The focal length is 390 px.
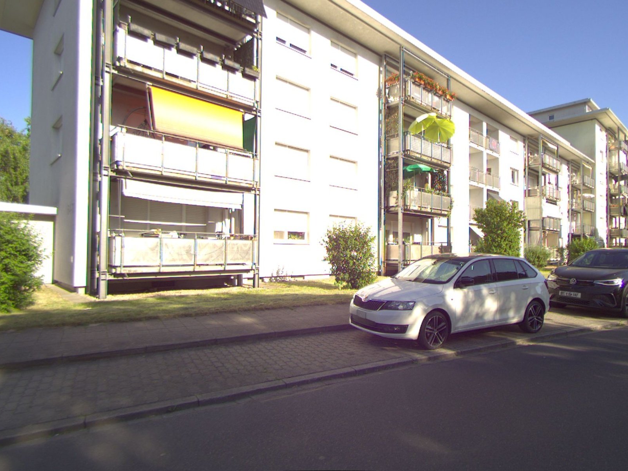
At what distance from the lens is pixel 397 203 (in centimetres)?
1993

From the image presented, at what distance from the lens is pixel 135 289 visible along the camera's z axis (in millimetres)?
12736

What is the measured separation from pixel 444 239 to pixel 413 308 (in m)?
21.6

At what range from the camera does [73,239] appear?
1166 cm

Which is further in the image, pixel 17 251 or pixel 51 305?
pixel 51 305

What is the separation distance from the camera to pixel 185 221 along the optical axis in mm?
14464

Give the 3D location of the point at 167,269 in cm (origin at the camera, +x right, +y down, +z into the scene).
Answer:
(-445, 101, 1197)

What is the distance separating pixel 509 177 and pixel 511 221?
56.0 feet

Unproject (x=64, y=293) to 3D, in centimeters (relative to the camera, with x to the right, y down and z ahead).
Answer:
(-704, 157, 1128)

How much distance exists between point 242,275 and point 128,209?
4704mm

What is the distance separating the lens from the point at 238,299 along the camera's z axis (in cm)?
927

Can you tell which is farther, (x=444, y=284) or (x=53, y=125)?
(x=53, y=125)

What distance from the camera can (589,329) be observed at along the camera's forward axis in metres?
7.56

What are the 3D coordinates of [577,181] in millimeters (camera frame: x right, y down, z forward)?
(30379, -5909, 43114)

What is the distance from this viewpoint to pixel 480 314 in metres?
6.57

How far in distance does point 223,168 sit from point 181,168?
1435mm

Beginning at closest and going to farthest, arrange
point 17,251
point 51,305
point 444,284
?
1. point 444,284
2. point 17,251
3. point 51,305

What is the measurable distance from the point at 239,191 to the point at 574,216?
4896 cm

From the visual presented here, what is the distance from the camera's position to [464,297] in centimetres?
634

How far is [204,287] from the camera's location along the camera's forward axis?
13.4m

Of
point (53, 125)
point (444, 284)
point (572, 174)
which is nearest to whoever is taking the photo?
point (444, 284)

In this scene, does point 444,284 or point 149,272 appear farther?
point 149,272

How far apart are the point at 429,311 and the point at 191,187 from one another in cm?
1021
